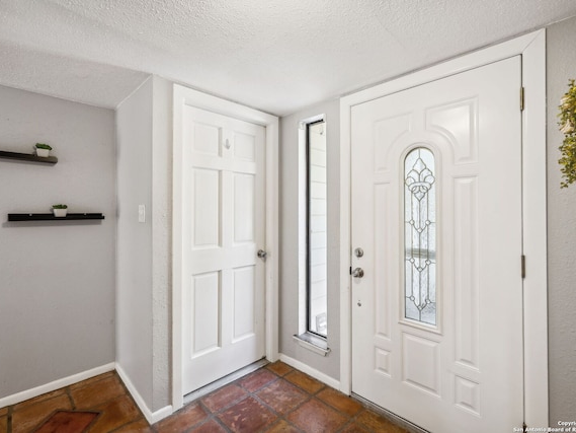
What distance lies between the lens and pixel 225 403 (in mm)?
1963

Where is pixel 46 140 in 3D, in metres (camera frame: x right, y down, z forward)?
(-1.74, -0.55, 2.03)

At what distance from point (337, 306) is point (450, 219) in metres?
0.98

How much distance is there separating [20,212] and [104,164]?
637 mm

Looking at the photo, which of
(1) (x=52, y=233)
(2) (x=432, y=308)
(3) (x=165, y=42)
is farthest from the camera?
(1) (x=52, y=233)

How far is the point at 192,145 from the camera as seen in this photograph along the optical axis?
2.03 metres

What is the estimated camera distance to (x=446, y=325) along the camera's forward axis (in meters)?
1.65

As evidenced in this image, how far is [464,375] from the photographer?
1603 millimetres

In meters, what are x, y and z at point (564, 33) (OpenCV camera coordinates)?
(1.21, -0.80, 1.34)

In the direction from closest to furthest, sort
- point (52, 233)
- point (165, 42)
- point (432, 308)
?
1. point (165, 42)
2. point (432, 308)
3. point (52, 233)

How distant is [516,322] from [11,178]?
309cm

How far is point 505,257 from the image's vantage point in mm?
1478

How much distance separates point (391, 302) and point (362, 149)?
39.3 inches

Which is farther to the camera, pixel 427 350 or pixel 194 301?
pixel 194 301

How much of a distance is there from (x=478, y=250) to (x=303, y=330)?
1.47 m

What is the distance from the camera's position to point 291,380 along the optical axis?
2237 millimetres

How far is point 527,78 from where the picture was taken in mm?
1404

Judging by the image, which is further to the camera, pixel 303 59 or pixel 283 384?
pixel 283 384

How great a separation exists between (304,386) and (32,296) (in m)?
2.04

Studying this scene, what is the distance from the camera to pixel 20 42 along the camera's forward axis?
1.39 m

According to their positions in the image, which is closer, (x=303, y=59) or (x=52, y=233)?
(x=303, y=59)

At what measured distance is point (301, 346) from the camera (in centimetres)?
239

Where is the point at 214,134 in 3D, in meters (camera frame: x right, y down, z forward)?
(-0.55, -0.61, 2.15)
